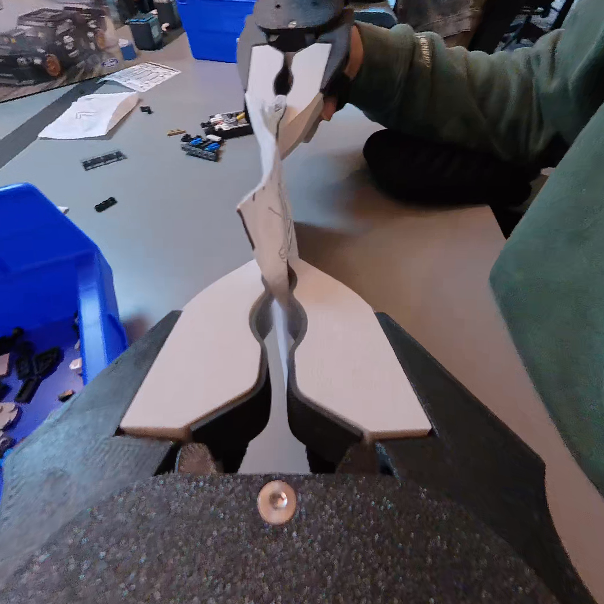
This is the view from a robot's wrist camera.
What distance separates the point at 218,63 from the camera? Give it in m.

Somewhere near 0.594 m.

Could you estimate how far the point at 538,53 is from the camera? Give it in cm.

I'd say 30.2 cm.

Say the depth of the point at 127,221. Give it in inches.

Close to 12.0 in.

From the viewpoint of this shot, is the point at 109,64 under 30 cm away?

No.

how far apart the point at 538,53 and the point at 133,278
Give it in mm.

It's about 429 mm.

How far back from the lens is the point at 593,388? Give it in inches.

I'd say 7.7 in.

